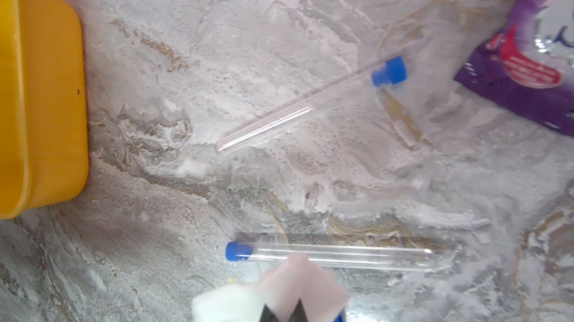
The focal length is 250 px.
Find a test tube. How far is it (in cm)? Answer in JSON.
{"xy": [380, 258], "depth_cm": 18.7}
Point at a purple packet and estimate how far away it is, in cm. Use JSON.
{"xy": [556, 66], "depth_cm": 12.9}
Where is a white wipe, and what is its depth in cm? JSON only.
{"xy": [227, 310], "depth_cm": 11.6}
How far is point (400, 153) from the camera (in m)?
0.18
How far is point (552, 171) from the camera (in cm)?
15.0
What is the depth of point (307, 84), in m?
0.20
